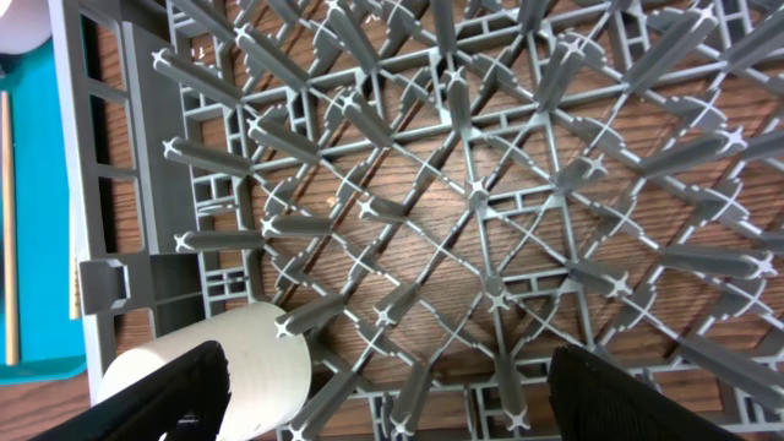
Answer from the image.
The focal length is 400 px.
finger-to-teal tray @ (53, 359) gap: 38.7 centimetres.
